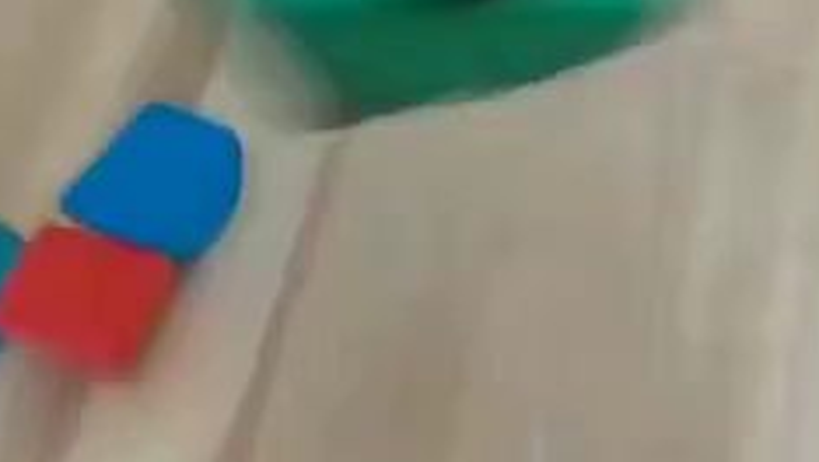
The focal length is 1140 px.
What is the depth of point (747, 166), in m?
0.27
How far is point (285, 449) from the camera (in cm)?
26.2
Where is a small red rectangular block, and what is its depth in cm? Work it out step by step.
Pixel: (82, 306)
Edges: (57, 358), (111, 240)
Size in pixels = √((111 − 57)² + (358 − 240)²) = 130 px
True size ≈ 3.1 cm
Depth = focal length × true size / size in pixels = 1140 × 3.1 / 130 = 27.2 cm
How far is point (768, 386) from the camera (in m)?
0.25
